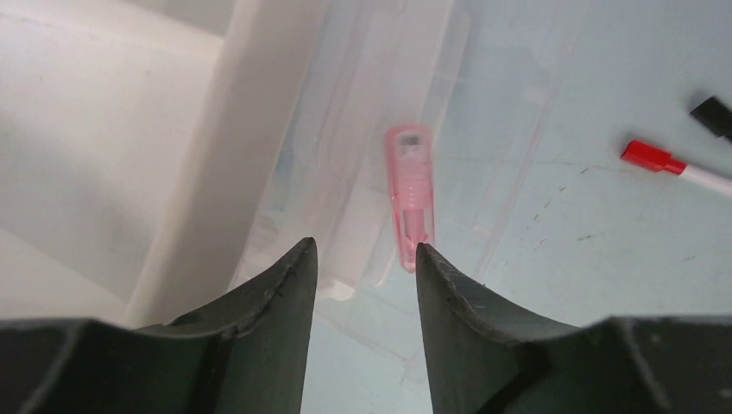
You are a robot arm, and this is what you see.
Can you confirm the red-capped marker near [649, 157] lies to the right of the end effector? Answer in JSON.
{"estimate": true}
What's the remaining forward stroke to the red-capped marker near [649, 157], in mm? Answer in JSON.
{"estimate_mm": 97}
